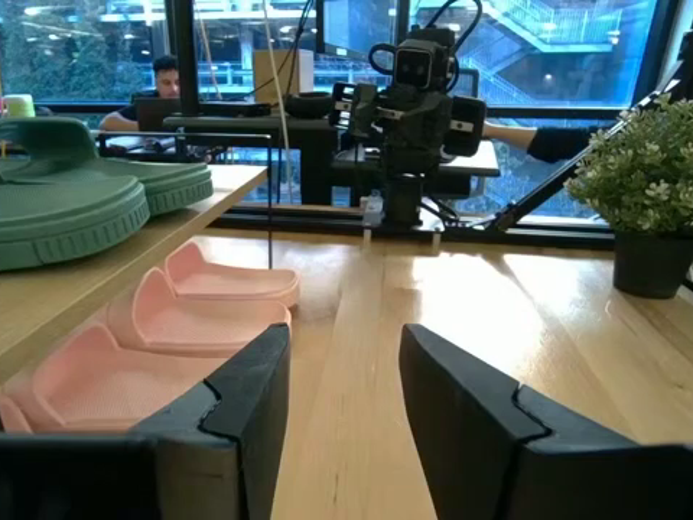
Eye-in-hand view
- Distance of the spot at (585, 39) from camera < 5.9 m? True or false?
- True
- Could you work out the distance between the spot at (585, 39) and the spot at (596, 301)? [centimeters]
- Approximately 273.9 cm
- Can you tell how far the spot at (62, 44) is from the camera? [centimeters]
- Approximately 281.4 cm
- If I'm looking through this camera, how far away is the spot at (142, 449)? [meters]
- Approximately 0.034 m
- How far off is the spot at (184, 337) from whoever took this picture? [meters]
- Approximately 0.419 m
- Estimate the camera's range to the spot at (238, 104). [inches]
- Approximately 47.2 in
